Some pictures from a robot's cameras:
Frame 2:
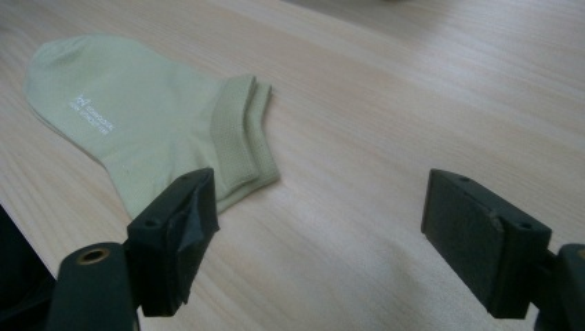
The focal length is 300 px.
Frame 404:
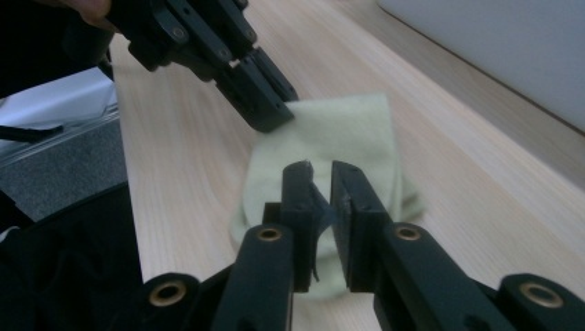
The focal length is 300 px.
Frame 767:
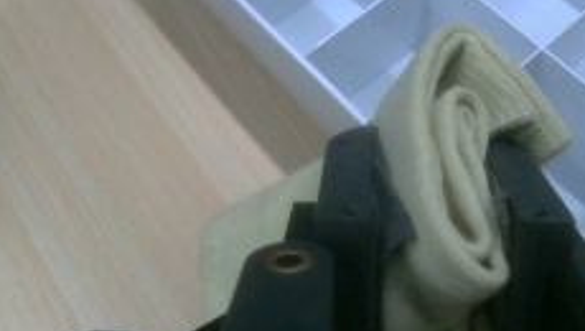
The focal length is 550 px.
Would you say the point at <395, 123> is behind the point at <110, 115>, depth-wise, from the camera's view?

no

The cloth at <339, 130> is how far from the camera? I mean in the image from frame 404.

about 160 mm

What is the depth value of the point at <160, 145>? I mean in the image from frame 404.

about 210 mm

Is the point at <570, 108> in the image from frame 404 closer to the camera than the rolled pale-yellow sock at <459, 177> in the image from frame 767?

no

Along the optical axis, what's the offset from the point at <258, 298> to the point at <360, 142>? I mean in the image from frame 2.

about 35 mm

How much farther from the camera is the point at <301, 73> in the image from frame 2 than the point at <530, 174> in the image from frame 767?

102 mm

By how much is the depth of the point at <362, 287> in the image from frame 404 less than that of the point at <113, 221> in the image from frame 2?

74 mm

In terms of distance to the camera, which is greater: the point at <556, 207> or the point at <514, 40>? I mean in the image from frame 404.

the point at <514, 40>

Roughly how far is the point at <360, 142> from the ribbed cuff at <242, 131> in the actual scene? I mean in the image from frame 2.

about 64 mm

